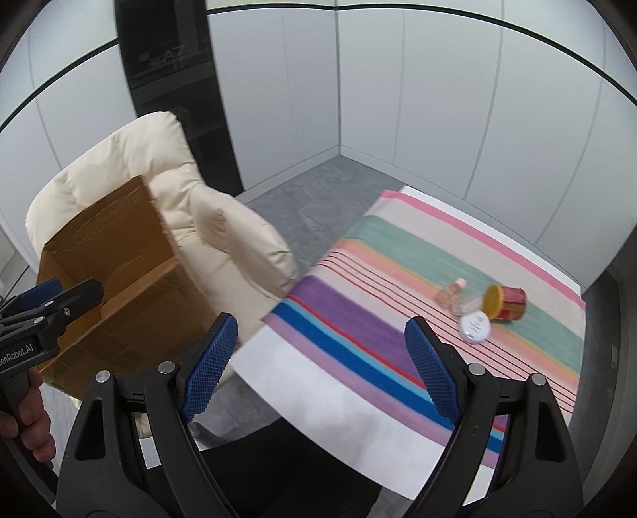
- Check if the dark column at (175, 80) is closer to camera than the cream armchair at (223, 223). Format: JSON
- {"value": false}
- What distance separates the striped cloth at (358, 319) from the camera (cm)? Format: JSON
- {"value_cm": 35.0}
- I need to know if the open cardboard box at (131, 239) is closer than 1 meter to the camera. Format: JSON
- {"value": true}
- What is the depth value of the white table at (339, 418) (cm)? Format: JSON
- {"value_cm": 25.6}
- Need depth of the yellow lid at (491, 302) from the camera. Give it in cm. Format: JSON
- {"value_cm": 31.3}
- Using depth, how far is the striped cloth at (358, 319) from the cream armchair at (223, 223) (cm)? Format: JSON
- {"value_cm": 29.6}
